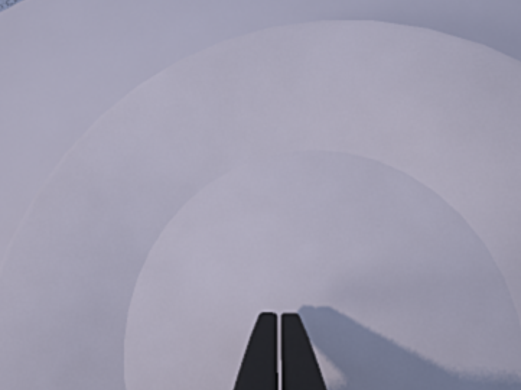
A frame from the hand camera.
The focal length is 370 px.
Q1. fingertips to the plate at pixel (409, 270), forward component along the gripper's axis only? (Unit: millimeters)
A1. 14

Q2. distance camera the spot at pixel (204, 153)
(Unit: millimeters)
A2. 168

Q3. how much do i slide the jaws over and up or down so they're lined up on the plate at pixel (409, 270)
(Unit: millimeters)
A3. right 48 and up 12

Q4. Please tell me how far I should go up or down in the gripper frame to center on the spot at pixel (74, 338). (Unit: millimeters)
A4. down 21

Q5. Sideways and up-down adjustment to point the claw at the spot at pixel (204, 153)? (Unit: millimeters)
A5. left 33 and up 46

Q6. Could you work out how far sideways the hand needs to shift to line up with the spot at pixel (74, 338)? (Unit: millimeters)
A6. left 82

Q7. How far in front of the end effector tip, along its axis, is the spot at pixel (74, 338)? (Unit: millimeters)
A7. 15

